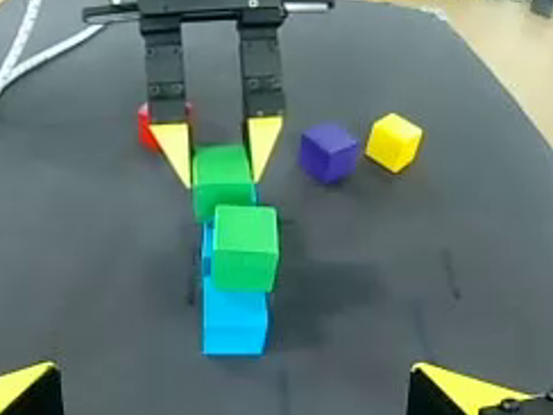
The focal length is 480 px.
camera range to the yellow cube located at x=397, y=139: 35.3 centimeters
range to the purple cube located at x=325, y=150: 33.1 centimeters
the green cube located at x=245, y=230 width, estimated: 2.8 centimeters
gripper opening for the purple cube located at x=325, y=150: 4.3 centimeters
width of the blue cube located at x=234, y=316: 3.1 centimeters
